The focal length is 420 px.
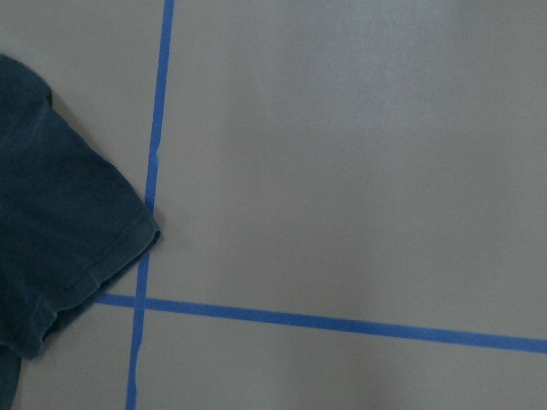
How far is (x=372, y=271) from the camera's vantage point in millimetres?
334

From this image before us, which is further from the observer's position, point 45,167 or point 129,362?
point 45,167

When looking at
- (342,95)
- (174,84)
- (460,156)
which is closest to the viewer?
(460,156)

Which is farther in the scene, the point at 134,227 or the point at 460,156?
the point at 134,227

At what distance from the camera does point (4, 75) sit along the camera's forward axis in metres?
0.398

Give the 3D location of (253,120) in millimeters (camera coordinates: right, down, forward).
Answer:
(-18, -74, 362)

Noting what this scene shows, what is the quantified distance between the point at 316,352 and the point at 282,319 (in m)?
0.038

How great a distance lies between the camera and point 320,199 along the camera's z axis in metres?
0.346

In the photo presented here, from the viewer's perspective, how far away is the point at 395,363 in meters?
0.326

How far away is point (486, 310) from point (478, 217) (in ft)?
0.235

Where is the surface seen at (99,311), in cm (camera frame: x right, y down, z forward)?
(-15.7, 9.6, 37.6)

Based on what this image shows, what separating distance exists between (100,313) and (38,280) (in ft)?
0.222

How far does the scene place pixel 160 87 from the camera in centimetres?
38.1

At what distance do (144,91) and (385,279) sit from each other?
270 millimetres

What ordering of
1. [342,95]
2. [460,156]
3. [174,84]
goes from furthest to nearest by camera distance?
[174,84] > [342,95] > [460,156]

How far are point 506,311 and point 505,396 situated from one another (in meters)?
0.063

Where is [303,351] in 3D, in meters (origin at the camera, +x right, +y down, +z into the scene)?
(0.025, 0.119, 0.339)

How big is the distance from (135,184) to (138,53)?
4.85 inches

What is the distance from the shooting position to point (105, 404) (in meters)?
0.367

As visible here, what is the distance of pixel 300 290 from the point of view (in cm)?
34.3

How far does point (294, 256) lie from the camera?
34.6 cm

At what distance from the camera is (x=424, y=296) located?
0.325 metres

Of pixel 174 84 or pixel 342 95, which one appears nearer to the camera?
pixel 342 95
